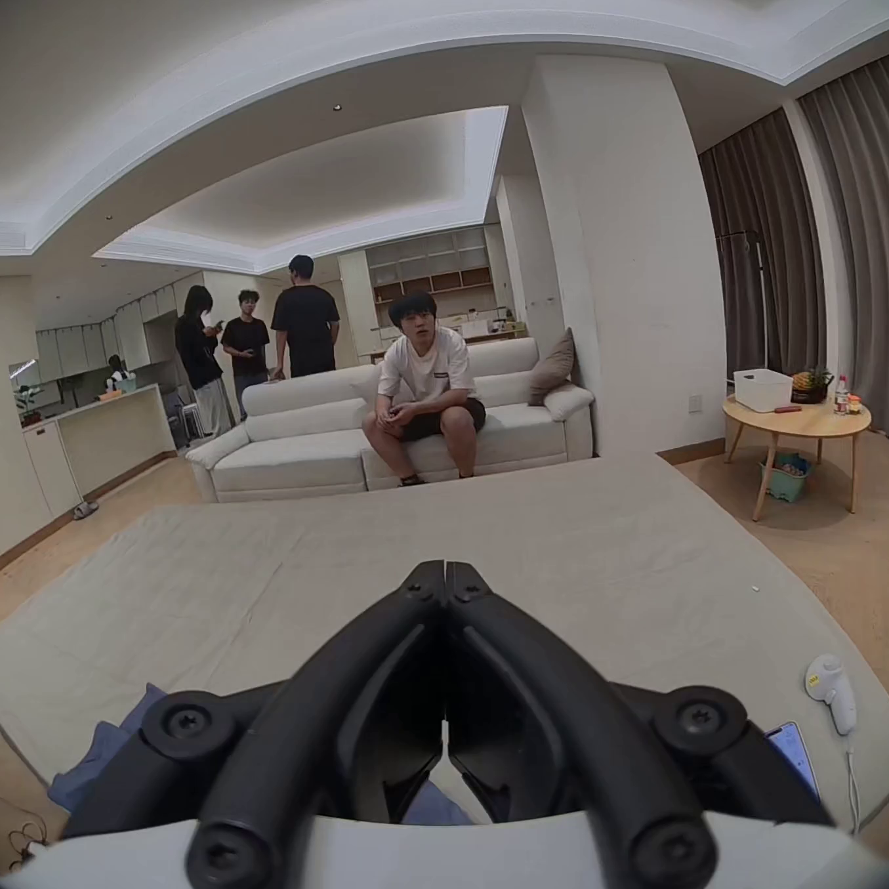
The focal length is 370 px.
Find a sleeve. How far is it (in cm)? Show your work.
Pixel: (460, 365)
Edges: (455, 333), (463, 388)
Apparent size = √((463 − 455)² + (388 − 333)²) = 56 px
Real size ≈ 28.3 cm
Depth = focal length × real size / apparent size = 370 × 28.3 / 56 = 187.0 cm
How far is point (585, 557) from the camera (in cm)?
68.1
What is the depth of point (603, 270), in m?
1.647
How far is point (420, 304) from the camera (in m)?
1.737
